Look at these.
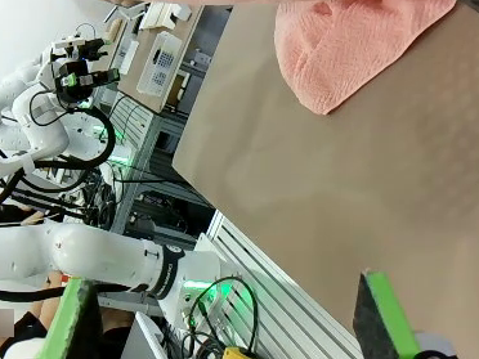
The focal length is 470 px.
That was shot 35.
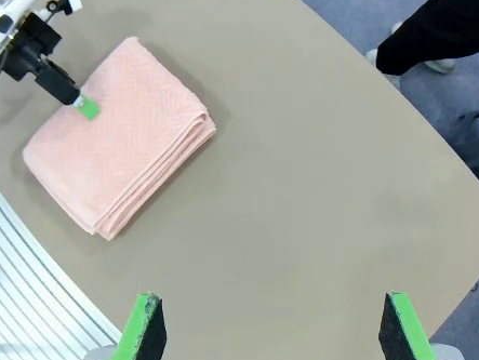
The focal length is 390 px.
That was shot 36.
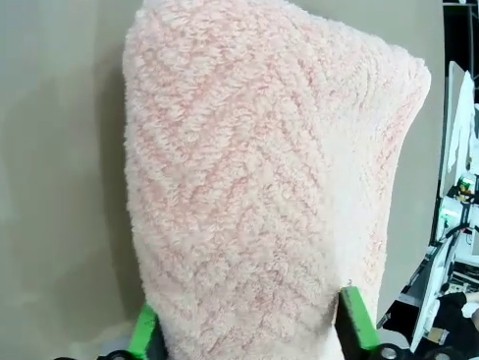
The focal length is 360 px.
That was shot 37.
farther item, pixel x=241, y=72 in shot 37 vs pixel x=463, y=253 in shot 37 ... pixel x=463, y=253 in shot 37
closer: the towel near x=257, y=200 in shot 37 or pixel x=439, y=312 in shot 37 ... towel near x=257, y=200 in shot 37
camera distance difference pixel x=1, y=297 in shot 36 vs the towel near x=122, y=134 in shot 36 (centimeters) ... 18
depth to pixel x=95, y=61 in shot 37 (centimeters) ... 12
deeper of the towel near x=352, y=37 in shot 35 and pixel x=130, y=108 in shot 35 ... pixel x=130, y=108 in shot 35
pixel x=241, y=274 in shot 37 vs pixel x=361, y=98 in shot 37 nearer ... pixel x=241, y=274 in shot 37
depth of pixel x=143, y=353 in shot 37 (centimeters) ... 10
